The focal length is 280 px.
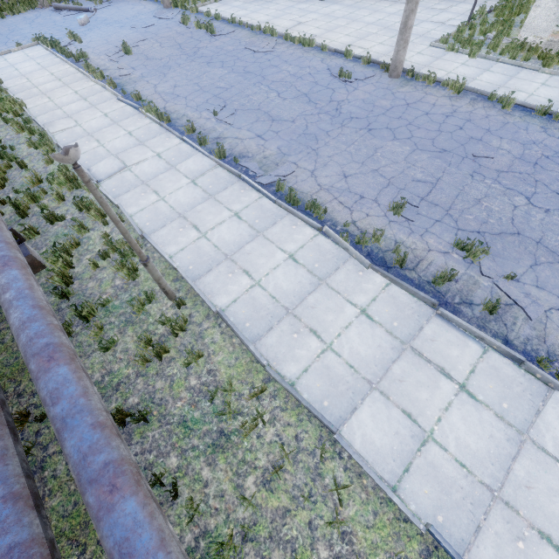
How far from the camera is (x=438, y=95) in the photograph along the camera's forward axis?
33.2ft

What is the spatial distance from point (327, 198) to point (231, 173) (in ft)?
9.82

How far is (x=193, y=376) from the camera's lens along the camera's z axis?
496cm

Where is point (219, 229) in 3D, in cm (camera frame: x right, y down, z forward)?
(-149, -125, 695)

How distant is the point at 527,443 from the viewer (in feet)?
13.6

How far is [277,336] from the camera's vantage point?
5293 mm

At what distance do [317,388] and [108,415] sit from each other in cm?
309

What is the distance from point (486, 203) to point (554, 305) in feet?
9.40

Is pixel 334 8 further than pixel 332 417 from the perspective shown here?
Yes

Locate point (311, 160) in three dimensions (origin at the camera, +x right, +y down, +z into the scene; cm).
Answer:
(95, -356, 835)

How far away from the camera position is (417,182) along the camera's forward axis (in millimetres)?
7551

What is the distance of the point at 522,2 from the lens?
15.0m

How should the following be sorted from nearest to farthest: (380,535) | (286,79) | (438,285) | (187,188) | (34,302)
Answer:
(380,535)
(34,302)
(438,285)
(187,188)
(286,79)

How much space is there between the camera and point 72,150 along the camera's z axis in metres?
3.10

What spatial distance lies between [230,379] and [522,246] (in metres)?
6.80

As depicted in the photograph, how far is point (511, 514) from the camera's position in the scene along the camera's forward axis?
12.2ft

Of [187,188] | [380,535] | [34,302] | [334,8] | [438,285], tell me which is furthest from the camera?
[334,8]

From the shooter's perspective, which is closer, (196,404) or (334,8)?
(196,404)

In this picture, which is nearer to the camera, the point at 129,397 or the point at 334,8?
the point at 129,397

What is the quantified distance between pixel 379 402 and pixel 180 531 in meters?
3.39

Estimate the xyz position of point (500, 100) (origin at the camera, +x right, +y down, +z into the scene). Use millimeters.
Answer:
(7557, -6126, 9539)

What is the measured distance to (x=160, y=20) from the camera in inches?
676

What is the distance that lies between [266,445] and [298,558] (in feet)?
4.38
